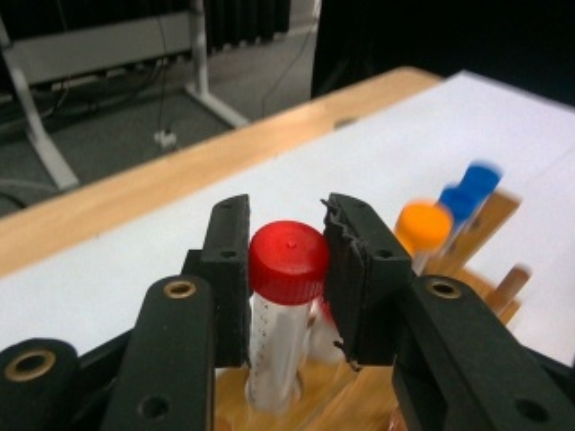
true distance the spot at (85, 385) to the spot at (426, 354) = 2.1 inches.
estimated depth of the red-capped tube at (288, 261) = 3.4 inches.
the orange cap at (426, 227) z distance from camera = 6.5 inches.
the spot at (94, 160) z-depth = 56.5 inches.
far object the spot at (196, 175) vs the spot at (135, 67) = The spot at (135, 67).
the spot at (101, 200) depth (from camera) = 14.7 inches.
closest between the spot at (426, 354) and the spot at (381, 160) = The spot at (426, 354).
